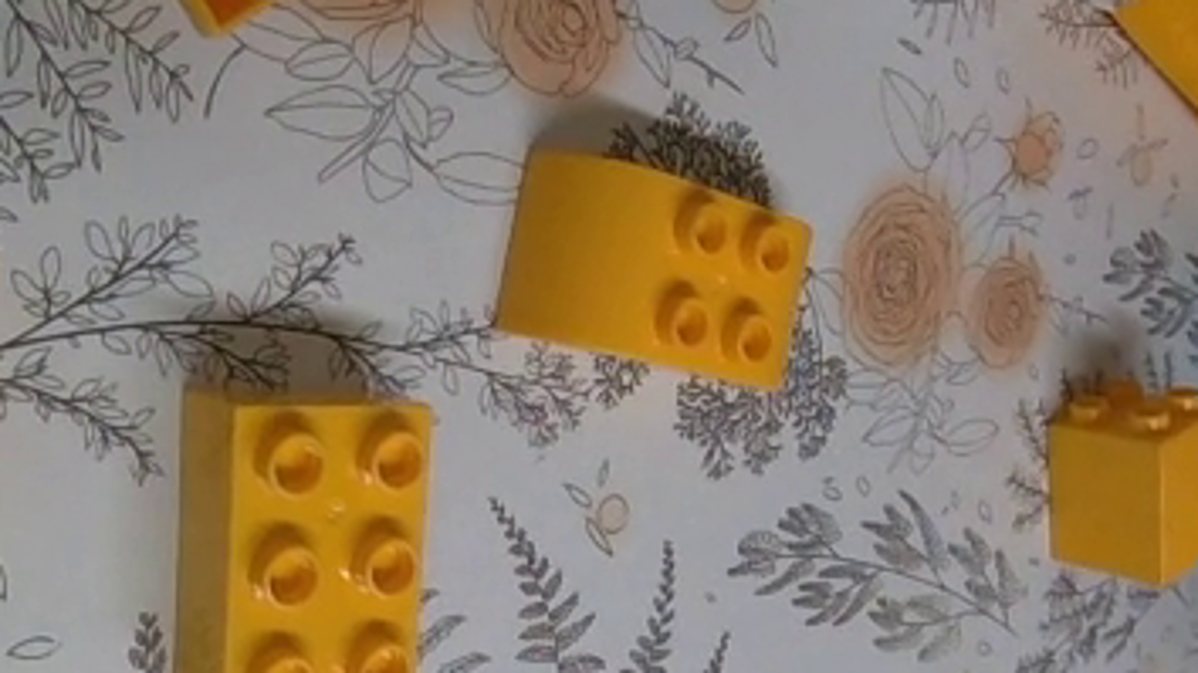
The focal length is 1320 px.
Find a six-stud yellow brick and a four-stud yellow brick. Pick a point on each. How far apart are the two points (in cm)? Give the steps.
Six-stud yellow brick: pixel (306, 495), depth: about 18.4 cm
Four-stud yellow brick: pixel (644, 265), depth: about 22.0 cm
Difference across the image: about 6.2 cm
Depth difference = 22.0 - 18.4 = 3.6 cm
Total distance = sqrt(difference across the image^2 + depth difference^2) = sqrt(6.2^2 + 3.6^2) = 7.2 cm
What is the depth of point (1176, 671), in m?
0.403
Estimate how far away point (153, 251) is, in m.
0.188
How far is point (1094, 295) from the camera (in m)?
0.339
